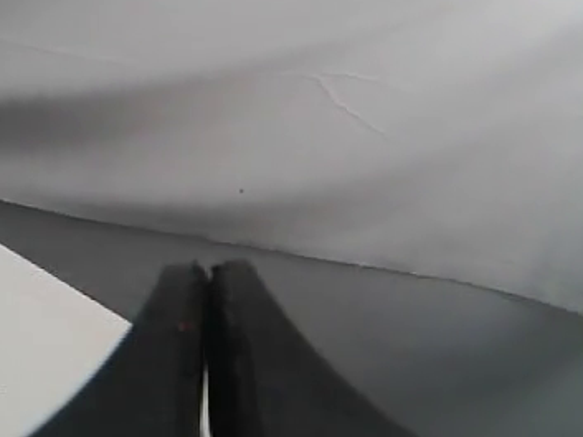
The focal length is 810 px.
Operator: How far is the point at (418, 408) from me, looking through this camera (inches)? Round it.
Robot: Around 44 in
Operator: how far the point at (319, 345) from the point at (573, 169)
Report lengths in inches. Round it.
Robot: Around 15 in
Operator: Estimate how far from the lens the point at (573, 169) is. Report lengths in inches. Round it.
Robot: Around 38 in
Operator: Which of the point at (7, 50) and the point at (319, 345) is at the front, depth-wise?
Robot: The point at (7, 50)
